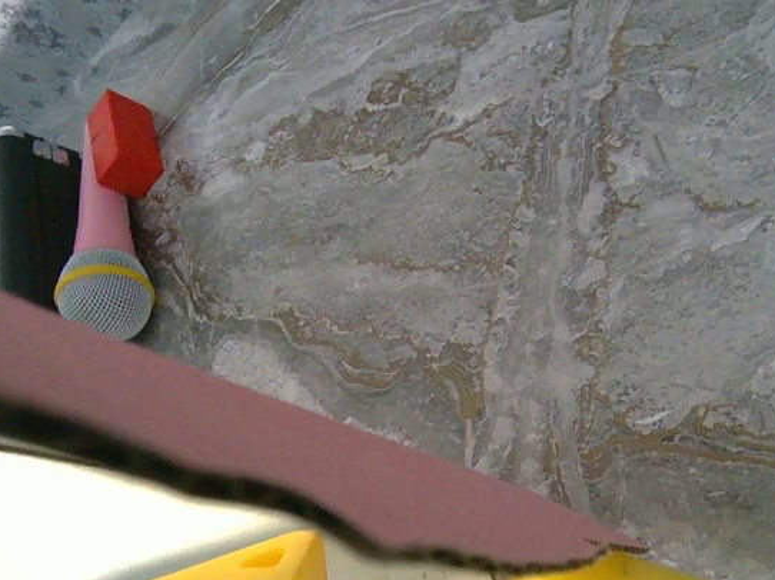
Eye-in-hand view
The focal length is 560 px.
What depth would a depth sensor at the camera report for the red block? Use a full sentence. Looking through the camera, the red block is about 351 millimeters away.
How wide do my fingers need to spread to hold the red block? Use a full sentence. For the red block, the width is 40 millimeters.
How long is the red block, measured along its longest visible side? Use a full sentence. The estimated length of the red block is 68 millimeters.
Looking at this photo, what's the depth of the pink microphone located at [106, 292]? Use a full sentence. From the lens, the pink microphone located at [106, 292] is about 309 millimeters away.
